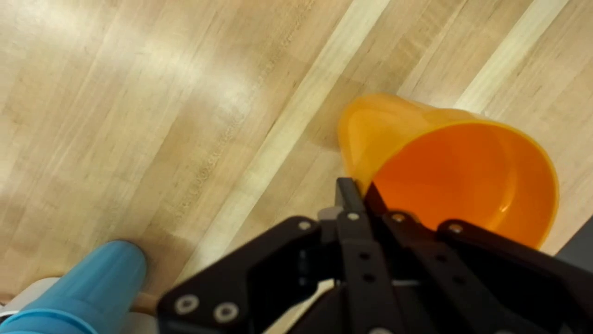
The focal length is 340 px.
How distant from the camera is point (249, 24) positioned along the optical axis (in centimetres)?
29.2

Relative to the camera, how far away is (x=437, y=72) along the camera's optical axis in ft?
1.026

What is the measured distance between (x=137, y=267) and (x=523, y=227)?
1.046 feet

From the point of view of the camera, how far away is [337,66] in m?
0.307

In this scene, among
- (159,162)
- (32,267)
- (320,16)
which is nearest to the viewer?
(320,16)

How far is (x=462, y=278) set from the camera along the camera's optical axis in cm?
8.8

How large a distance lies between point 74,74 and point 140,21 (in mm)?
75

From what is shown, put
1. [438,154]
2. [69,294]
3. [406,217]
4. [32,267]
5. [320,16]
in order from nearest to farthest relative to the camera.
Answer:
1. [406,217]
2. [438,154]
3. [69,294]
4. [320,16]
5. [32,267]

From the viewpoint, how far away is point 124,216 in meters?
0.338

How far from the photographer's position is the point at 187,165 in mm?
326

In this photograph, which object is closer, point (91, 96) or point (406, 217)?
point (406, 217)

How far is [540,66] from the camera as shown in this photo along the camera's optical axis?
1.037ft

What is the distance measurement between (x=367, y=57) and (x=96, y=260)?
11.91 inches

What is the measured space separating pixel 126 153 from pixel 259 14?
0.578ft

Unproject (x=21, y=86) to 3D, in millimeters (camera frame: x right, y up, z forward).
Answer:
(-241, 70, 297)

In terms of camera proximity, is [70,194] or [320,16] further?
[70,194]

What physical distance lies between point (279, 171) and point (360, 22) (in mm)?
153

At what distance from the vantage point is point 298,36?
0.975 ft

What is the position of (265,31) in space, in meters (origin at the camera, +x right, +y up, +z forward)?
(-0.027, 0.117, 0.295)

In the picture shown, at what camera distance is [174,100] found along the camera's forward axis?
1.008 ft

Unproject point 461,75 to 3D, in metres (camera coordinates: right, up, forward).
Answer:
(0.153, 0.084, 0.315)

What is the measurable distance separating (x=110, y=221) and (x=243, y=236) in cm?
13.2

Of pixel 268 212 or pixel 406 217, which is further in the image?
pixel 268 212
